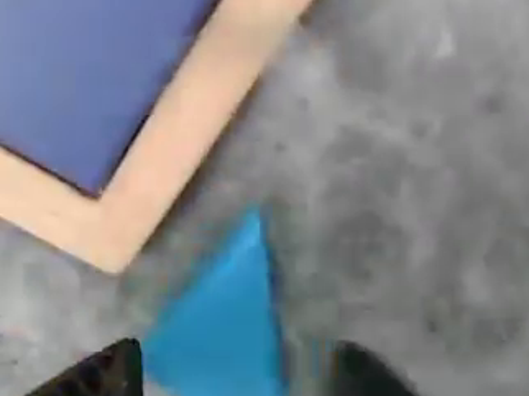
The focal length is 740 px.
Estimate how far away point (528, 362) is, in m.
0.134
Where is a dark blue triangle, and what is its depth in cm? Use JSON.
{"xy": [51, 45], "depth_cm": 10.3}
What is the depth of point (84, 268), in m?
0.128
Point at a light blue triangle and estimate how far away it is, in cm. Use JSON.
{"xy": [211, 349], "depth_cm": 12.6}
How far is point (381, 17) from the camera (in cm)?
11.1
